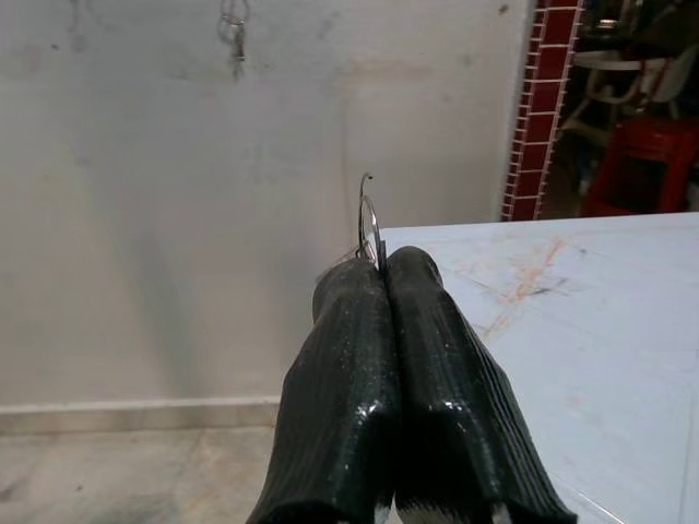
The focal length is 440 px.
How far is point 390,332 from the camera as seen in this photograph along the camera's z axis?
0.068m

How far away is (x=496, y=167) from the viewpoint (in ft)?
2.629

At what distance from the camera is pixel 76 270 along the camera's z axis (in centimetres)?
88.4

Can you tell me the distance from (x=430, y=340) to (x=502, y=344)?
0.783ft

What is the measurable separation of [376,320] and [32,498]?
1.219 m

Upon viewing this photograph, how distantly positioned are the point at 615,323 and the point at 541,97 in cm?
52.9

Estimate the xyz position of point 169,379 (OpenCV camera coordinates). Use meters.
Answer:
(-0.411, 0.298, 1.016)

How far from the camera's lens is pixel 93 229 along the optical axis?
0.854 meters

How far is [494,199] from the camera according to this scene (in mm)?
828

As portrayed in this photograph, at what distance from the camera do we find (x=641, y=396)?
0.241 meters

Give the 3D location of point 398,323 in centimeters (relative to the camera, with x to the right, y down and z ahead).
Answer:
(0.8, 1.2, 7.1)

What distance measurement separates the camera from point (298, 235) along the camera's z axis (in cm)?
85.6

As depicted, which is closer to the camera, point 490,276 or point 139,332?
point 490,276

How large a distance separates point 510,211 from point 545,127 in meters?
0.156

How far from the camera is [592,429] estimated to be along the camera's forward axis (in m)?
0.223

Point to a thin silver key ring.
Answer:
[368,224]

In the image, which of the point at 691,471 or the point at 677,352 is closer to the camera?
the point at 691,471

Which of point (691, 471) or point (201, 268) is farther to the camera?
point (201, 268)
